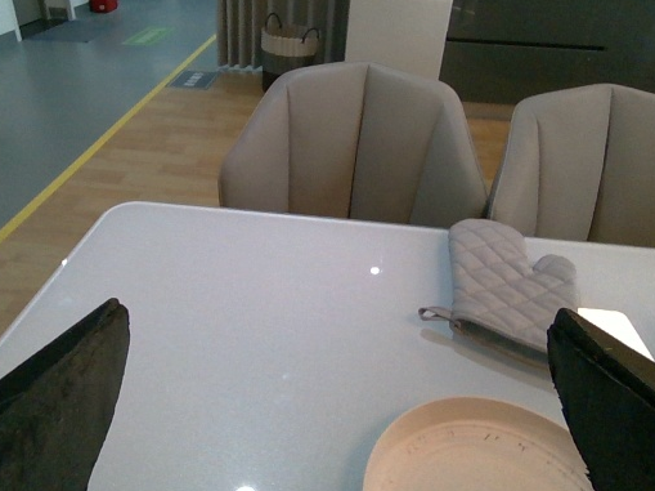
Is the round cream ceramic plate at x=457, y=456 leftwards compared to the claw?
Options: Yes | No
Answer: No
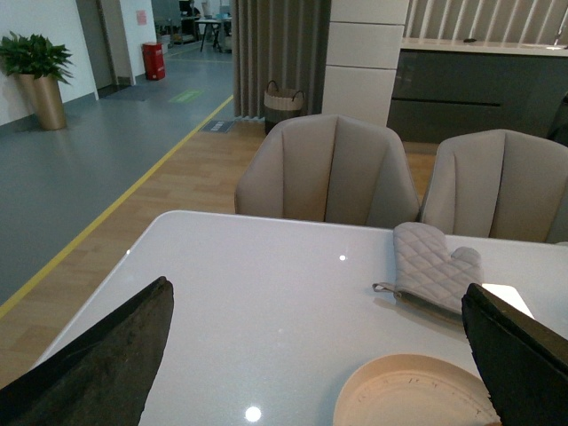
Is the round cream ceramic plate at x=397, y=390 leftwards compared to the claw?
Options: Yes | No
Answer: No
